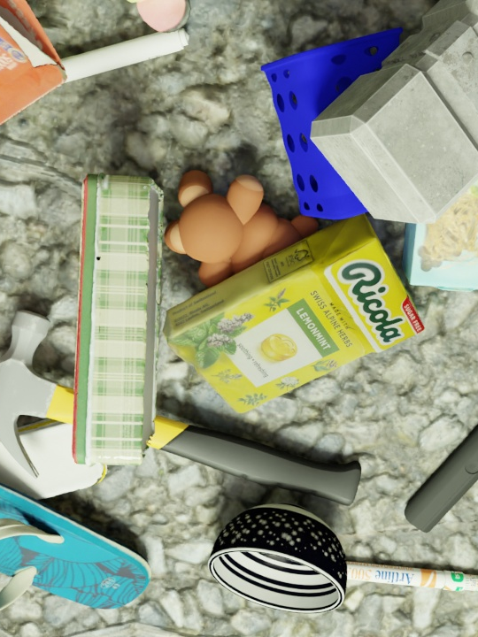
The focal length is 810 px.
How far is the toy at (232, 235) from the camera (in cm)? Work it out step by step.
Edge pixels: (166, 227), (318, 227)
Actual size ≈ 12.0 cm
Apparent size = 318 - 166 = 152 px
Distance from the camera = focal length * actual size / apparent size = 810 * 12.0 / 152 = 63.9 cm
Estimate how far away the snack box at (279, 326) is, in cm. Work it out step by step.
Edge pixels: (181, 359), (388, 256)
Actual size ≈ 18.2 cm
Apparent size = sqrt((388 - 181)^2 + (359 - 256)^2) = 231 px
Distance from the camera = focal length * actual size / apparent size = 810 * 18.2 / 231 = 63.8 cm
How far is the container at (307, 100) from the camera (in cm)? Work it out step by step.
Edge pixels: (336, 43), (336, 220)
Actual size ≈ 12.8 cm
Apparent size = 220 - 43 = 177 px
Distance from the camera = focal length * actual size / apparent size = 810 * 12.8 / 177 = 58.6 cm
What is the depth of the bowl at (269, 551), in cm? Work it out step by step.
Edge pixels: (207, 562), (347, 562)
Actual size ≈ 12.3 cm
Apparent size = 347 - 207 = 140 px
Distance from the camera = focal length * actual size / apparent size = 810 * 12.3 / 140 = 71.2 cm
